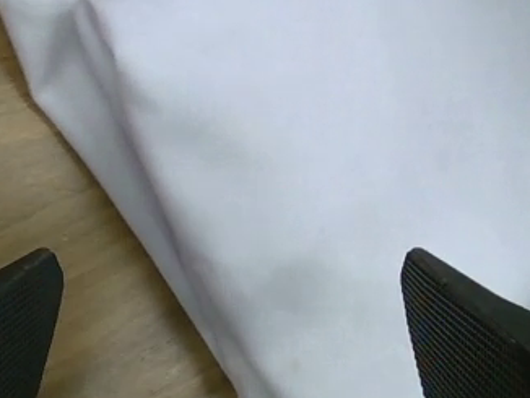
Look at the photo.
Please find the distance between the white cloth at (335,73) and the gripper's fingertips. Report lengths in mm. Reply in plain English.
I'd put it at 93 millimeters.
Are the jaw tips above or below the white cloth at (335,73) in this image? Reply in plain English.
The jaw tips appear below the white cloth at (335,73) in the image.
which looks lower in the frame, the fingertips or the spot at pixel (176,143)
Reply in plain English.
In the frame, the fingertips appear lower than the spot at pixel (176,143).
